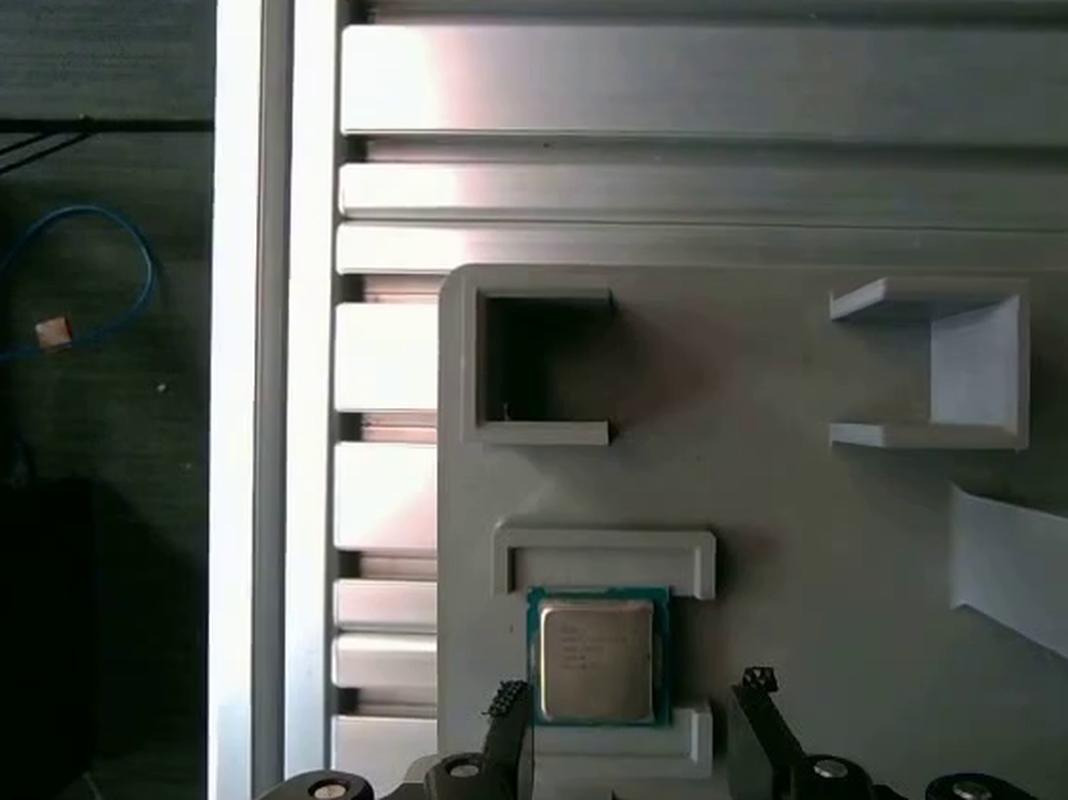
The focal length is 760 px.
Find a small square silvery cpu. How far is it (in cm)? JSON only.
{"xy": [595, 639], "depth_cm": 19.4}
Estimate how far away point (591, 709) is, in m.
0.195
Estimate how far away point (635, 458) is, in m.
0.208
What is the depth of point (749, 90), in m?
0.212
